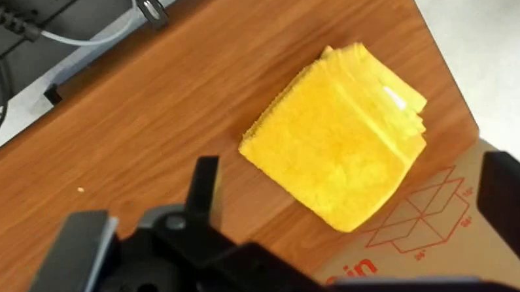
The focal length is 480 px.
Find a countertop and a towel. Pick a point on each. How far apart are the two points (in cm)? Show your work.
Countertop: pixel (165, 97), depth ≈ 49.4 cm
Towel: pixel (335, 137), depth ≈ 55.0 cm
Offset in the image plane ≈ 18.7 cm
Depth offset = 55.0 - 49.4 = 5.6 cm
Total distance = sqrt(offset in the image plane^2 + depth offset^2) = sqrt(18.7^2 + 5.6^2) = 19.5 cm
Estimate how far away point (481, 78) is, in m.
1.297
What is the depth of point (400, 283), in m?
0.096
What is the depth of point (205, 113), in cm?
51.0
